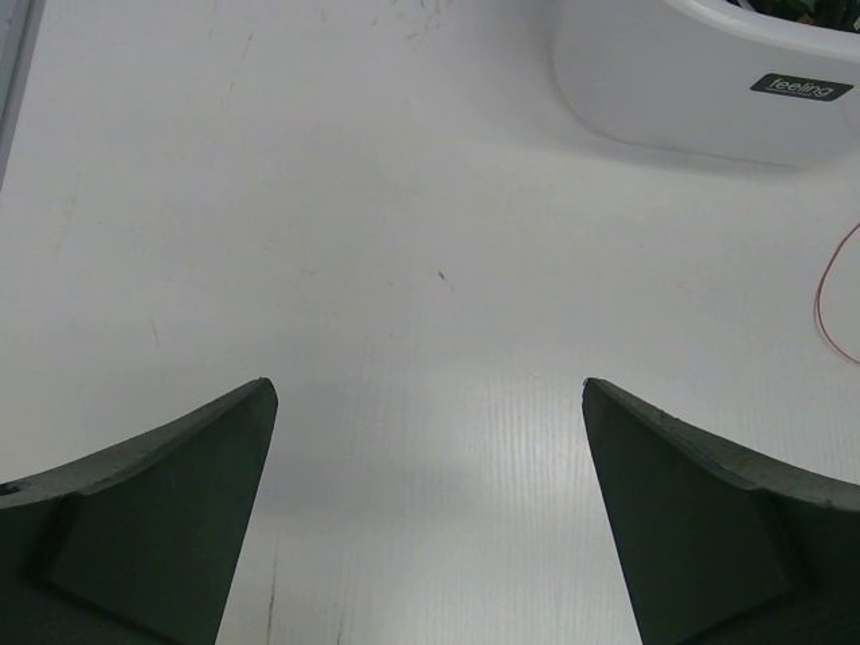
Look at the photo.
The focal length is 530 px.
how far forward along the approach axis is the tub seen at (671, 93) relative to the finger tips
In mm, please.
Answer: 204 mm.
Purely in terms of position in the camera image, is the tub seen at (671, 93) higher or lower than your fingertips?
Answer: Higher.
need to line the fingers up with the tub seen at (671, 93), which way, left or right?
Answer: Right.
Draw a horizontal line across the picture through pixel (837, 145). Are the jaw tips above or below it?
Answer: Below.
